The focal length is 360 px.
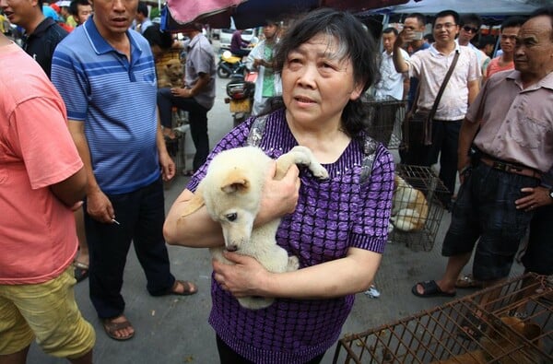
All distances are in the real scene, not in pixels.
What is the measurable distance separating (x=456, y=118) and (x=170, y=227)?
4634mm

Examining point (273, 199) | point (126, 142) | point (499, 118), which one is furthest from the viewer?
point (499, 118)

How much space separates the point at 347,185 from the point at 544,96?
2088mm

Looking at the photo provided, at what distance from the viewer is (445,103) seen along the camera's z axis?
4.76 meters

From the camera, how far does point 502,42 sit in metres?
4.95

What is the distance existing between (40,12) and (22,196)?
7.18ft

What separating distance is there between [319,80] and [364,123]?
0.34m

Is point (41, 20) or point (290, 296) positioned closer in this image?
point (290, 296)

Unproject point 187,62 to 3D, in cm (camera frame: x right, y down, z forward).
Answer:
(-138, -186, 552)

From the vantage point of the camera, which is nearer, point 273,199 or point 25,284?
point 273,199

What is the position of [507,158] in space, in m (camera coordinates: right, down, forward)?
(1.71, -0.17, 2.63)

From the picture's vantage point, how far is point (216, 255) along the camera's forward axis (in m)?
1.36

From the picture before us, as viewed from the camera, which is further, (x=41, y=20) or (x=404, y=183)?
(x=404, y=183)

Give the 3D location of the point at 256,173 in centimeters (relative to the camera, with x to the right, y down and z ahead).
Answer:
(-7, -3, 120)

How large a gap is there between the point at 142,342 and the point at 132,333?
0.11 metres

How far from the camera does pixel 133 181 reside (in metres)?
2.43

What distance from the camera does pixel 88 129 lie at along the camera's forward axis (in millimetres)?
2162

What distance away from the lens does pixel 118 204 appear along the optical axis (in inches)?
94.7

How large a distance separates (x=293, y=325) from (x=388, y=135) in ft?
11.2

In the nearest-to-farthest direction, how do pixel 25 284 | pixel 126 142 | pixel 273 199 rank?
pixel 273 199
pixel 25 284
pixel 126 142

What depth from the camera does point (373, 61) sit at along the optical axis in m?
1.37

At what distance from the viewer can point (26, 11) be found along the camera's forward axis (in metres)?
2.86

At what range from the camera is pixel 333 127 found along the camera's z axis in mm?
1394
